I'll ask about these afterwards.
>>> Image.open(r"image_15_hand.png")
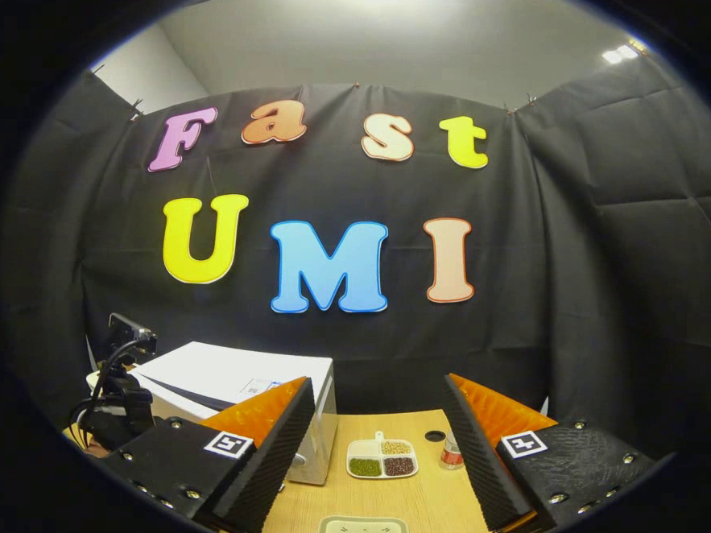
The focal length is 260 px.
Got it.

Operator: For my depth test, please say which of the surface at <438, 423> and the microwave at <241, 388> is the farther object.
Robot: the surface at <438, 423>
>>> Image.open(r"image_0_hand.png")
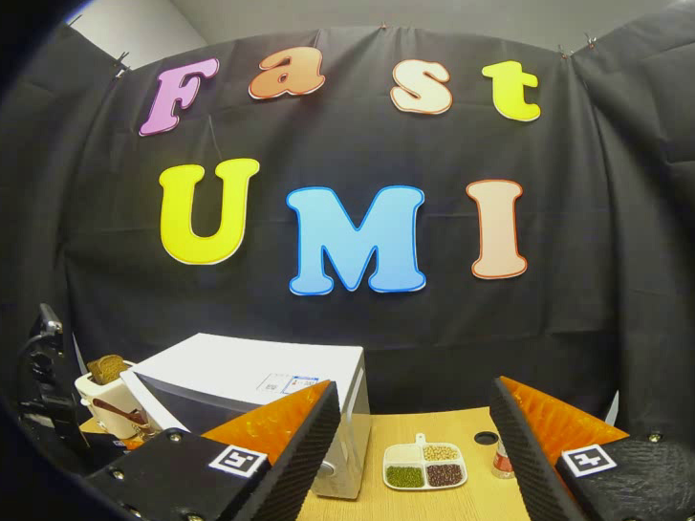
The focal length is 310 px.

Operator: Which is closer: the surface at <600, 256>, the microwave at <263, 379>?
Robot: the microwave at <263, 379>
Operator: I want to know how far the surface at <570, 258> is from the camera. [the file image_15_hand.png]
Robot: about 53.1 cm
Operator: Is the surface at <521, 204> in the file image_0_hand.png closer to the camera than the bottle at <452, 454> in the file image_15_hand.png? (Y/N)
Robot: N
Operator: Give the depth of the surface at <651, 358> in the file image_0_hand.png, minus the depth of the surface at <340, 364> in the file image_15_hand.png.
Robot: -33.9 cm
